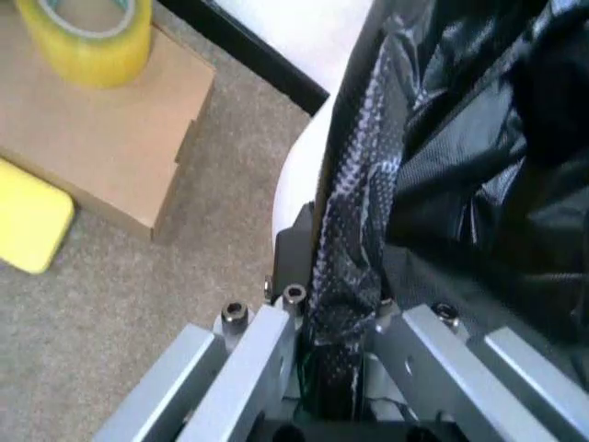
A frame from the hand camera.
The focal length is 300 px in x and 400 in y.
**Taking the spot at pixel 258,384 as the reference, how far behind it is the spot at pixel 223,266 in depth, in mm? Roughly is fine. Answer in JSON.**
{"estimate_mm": 342}

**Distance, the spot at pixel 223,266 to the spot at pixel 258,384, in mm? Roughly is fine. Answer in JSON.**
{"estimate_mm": 353}

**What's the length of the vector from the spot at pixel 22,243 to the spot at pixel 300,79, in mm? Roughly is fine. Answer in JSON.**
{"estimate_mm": 390}

